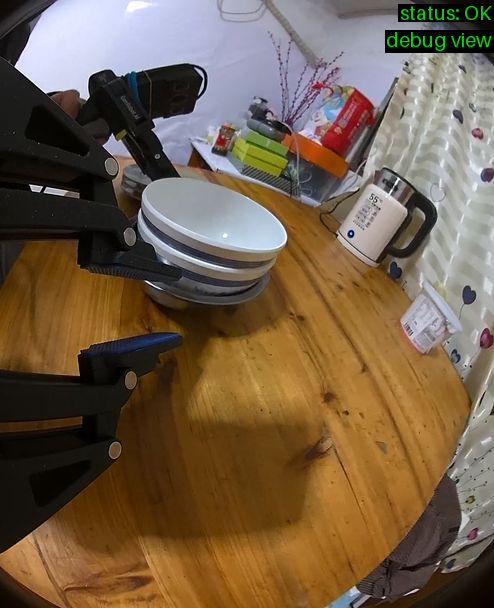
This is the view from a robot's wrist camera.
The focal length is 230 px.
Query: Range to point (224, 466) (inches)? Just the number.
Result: 4.3
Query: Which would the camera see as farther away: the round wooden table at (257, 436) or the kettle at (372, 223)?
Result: kettle
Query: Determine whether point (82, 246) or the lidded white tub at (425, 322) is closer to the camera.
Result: point (82, 246)
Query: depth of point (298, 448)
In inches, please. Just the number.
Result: 5.2
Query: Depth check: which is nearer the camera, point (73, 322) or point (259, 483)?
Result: point (259, 483)
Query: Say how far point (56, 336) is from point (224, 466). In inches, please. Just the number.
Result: 5.3
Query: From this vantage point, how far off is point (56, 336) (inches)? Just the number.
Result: 4.8
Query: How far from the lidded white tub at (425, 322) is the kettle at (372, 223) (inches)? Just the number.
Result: 10.9
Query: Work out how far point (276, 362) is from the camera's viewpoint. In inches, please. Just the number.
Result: 7.2
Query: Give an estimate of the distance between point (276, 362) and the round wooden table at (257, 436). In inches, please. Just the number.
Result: 2.6
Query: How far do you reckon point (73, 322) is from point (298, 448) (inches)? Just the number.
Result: 7.0
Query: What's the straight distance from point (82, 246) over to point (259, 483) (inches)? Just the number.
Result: 5.9
